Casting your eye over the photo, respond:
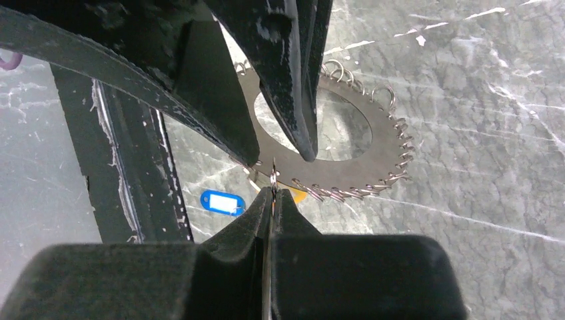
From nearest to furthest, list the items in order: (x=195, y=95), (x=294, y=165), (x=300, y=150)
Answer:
1. (x=195, y=95)
2. (x=300, y=150)
3. (x=294, y=165)

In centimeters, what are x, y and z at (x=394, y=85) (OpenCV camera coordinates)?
(9.2, -6.3, 24.8)

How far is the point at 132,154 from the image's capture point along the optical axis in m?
0.313

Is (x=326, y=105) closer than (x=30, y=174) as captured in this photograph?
Yes

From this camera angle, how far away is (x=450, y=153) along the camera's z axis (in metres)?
0.247

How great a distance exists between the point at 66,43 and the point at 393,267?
0.279 ft

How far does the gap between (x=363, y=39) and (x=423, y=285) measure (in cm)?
25.2

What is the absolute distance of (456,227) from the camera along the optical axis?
0.256m

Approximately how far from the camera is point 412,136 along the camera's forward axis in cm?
24.8

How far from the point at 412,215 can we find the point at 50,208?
0.411 meters

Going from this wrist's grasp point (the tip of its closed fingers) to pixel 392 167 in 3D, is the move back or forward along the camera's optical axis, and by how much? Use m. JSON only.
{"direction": "forward", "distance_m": 0.044}

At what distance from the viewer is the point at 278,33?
7.5 centimetres

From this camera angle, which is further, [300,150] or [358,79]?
[358,79]

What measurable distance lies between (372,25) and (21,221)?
0.467 meters

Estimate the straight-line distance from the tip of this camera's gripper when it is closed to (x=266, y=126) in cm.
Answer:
13.9

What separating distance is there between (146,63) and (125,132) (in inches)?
10.42

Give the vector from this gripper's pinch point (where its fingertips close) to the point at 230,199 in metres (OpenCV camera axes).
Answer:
(-0.052, 0.023, 0.146)

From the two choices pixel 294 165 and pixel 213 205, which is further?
pixel 213 205

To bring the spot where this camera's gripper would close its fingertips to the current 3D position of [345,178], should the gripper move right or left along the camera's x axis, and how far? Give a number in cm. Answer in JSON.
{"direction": "right", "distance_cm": 4.1}

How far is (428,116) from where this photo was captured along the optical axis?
0.246 m

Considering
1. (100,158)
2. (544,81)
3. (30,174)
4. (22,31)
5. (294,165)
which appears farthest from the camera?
(30,174)

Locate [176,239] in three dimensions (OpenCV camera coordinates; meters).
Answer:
(-0.124, 0.089, 0.319)

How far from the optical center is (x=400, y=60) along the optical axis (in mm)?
244

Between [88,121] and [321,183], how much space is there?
286 millimetres

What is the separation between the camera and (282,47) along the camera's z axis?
79mm

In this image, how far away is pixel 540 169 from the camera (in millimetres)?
235

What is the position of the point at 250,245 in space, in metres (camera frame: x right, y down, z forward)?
(-0.010, 0.022, 0.075)
